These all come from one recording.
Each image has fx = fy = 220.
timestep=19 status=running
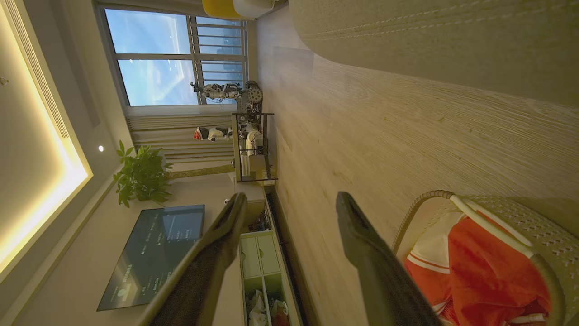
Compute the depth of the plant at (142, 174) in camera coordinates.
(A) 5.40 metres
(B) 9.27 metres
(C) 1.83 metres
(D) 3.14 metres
D
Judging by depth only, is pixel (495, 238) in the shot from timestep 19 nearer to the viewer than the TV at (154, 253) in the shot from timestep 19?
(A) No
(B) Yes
B
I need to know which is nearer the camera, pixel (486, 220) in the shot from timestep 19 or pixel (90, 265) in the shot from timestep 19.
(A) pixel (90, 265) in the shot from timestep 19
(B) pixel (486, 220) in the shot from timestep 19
B
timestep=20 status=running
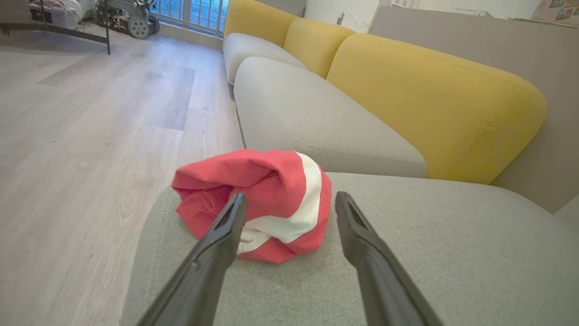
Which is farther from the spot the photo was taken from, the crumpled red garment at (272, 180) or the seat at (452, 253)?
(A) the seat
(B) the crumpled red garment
A
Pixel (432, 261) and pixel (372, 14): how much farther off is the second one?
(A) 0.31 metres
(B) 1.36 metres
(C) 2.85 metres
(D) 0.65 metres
B
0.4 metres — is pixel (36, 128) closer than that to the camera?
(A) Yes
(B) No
B
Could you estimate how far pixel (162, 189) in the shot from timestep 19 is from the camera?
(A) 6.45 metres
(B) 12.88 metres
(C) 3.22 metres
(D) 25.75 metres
C
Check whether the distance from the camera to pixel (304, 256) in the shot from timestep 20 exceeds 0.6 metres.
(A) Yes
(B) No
B
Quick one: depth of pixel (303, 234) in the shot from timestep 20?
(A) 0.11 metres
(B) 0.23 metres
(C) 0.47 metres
B
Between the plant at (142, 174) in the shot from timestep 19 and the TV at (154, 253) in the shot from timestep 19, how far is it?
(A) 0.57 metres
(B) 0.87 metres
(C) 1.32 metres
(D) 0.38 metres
C
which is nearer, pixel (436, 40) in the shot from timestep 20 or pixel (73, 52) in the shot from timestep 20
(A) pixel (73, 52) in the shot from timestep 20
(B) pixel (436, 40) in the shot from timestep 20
B
